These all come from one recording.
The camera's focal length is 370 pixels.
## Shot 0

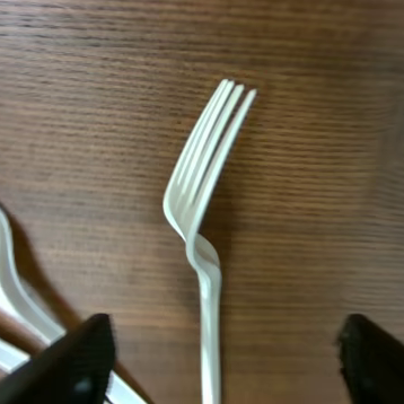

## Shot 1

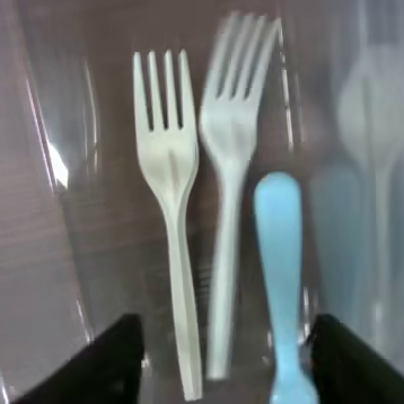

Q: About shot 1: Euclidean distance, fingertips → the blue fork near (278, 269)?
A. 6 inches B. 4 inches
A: B
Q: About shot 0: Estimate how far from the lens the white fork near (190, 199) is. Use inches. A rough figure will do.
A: 5 inches
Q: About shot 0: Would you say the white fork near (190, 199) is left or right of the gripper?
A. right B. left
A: B
